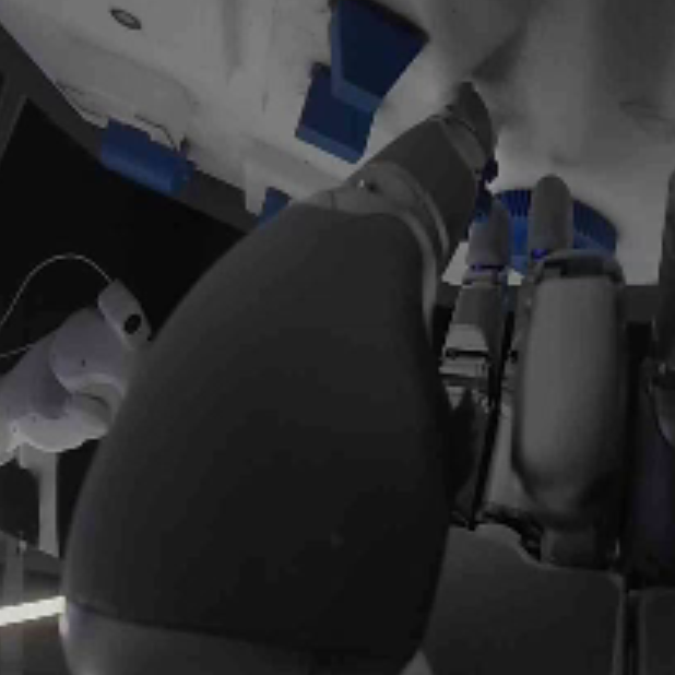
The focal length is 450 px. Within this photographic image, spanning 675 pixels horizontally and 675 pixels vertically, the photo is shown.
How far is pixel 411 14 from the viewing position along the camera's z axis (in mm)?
80

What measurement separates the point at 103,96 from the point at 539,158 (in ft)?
0.647

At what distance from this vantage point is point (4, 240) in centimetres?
132.4

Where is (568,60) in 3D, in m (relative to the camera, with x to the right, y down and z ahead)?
(0.052, -0.049, 0.083)

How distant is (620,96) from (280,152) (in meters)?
0.176

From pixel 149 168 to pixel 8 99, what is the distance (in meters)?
1.560

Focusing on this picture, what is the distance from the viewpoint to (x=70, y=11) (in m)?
0.137

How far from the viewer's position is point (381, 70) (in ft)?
0.277

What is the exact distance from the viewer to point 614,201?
0.420ft

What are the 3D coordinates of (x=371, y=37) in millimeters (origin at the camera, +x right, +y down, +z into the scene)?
(6, -50, 83)

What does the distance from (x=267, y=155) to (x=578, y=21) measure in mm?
181

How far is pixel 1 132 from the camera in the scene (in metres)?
1.283

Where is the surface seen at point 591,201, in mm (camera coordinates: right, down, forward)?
(89, -37, 135)

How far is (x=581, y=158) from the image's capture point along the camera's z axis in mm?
115

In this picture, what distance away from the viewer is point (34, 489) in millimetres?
1336

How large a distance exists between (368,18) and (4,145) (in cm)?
180.1

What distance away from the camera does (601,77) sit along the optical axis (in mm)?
82
